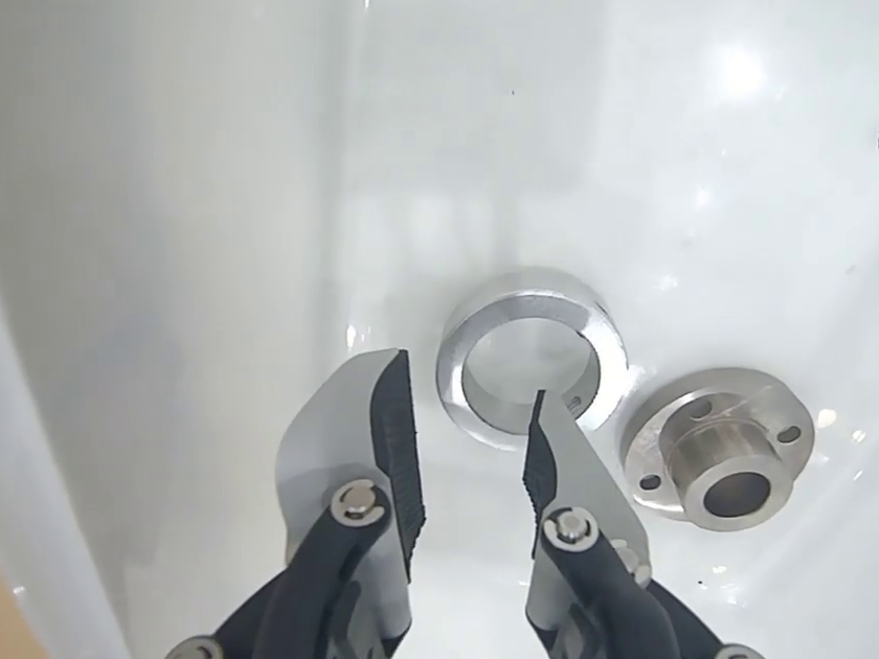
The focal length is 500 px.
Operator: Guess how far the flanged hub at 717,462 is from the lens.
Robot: about 0.137 m
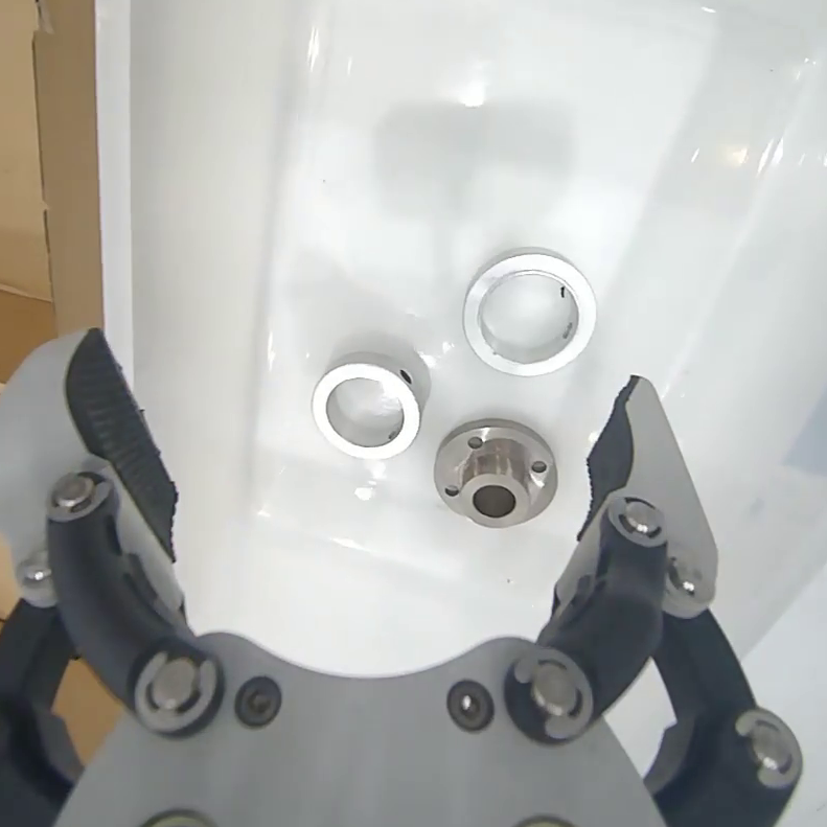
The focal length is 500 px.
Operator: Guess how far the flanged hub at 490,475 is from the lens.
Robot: about 0.210 m
